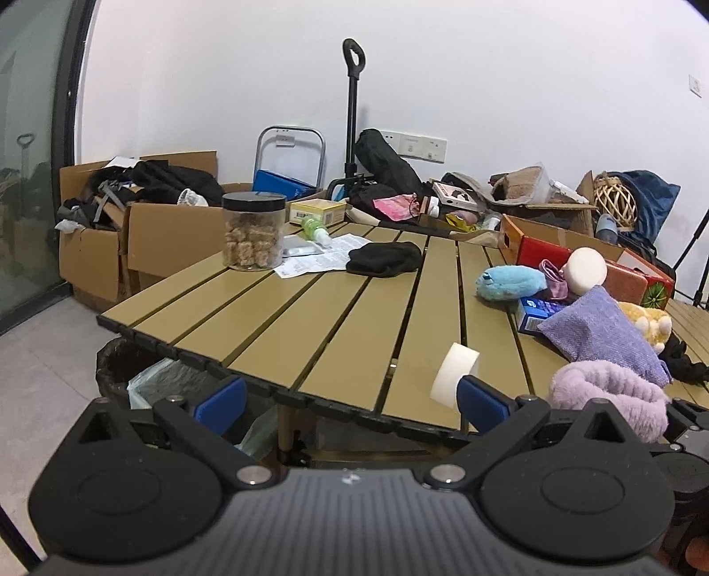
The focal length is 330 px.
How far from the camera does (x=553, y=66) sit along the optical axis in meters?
0.84

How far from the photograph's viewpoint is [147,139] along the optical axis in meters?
1.36

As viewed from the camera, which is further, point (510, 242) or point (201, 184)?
point (201, 184)

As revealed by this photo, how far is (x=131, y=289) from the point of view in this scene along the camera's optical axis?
3.204ft

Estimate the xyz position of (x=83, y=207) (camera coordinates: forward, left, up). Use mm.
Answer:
(969, 1086, 361)

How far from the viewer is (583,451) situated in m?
0.06

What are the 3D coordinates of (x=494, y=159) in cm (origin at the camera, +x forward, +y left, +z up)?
(107.0, -52.3, 50.7)

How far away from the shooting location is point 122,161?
1288mm

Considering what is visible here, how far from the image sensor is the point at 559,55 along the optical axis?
0.82 m

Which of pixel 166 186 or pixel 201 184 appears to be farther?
pixel 201 184

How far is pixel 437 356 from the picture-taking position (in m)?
0.28

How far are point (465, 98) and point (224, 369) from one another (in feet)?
3.98

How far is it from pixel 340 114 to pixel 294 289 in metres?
1.04

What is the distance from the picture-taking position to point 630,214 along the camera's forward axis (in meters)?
0.82

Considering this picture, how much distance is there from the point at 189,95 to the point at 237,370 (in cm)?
158.2

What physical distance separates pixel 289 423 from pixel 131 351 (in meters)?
0.44

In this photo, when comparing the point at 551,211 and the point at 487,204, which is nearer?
the point at 551,211

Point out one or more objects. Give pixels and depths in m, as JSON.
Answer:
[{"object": "slatted tan table", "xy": [310, 319], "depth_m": 0.313}, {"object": "blue plush", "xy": [510, 284], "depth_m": 0.345}, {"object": "black cloth", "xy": [383, 259], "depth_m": 0.442}, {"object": "green bottle", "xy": [317, 231], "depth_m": 0.534}, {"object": "pale green liner", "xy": [177, 386], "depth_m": 0.467}, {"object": "purple bag", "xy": [603, 332], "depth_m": 0.243}]
